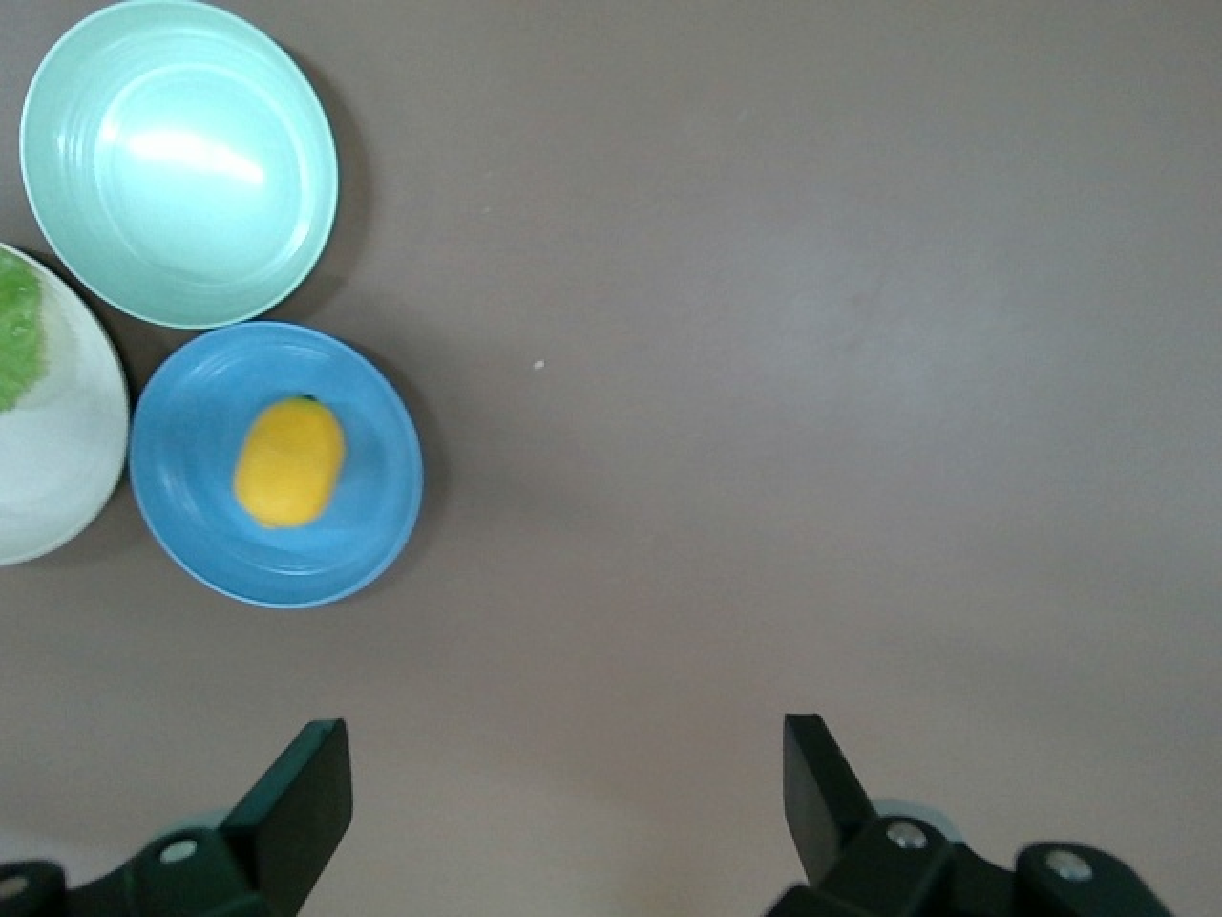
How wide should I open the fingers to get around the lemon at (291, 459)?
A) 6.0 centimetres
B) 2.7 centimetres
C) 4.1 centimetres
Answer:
A
